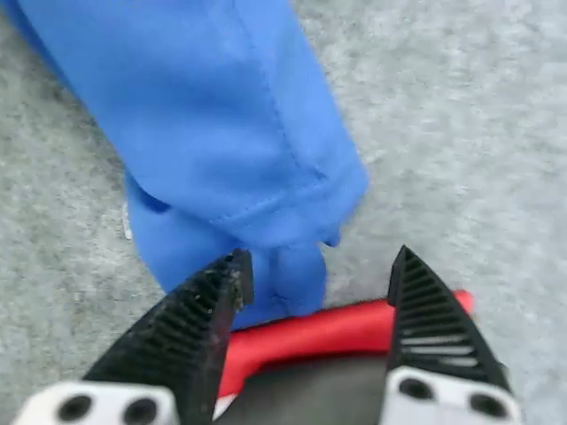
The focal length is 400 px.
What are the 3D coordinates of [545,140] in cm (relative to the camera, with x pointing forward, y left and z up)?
(17.9, -11.8, 3.0)

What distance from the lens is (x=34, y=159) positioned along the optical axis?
15.3 cm

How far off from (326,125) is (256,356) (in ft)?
0.35

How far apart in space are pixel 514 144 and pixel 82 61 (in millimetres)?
172

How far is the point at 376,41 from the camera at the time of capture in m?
0.15

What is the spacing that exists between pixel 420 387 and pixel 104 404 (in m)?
0.06

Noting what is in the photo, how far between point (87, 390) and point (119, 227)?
0.10 m

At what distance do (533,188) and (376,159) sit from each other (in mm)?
80

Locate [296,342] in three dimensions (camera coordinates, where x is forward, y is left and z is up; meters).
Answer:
(0.186, -0.008, -0.062)

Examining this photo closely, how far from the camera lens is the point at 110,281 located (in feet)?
0.59

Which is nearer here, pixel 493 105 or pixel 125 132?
pixel 125 132

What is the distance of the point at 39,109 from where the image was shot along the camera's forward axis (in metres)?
0.15

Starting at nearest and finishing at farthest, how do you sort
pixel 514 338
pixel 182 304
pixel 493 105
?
pixel 182 304, pixel 493 105, pixel 514 338

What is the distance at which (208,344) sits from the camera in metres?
0.09

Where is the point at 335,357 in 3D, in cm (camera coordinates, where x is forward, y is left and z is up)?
(18.3, -2.6, -6.8)

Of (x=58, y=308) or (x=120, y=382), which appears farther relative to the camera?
(x=58, y=308)

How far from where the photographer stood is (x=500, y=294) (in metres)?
0.21

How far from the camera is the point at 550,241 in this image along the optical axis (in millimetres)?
203

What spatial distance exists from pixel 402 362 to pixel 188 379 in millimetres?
45

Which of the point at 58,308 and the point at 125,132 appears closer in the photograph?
the point at 125,132

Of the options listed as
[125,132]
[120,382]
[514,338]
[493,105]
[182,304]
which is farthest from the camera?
[514,338]

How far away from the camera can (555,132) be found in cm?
17.8

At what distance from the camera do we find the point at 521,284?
0.21m
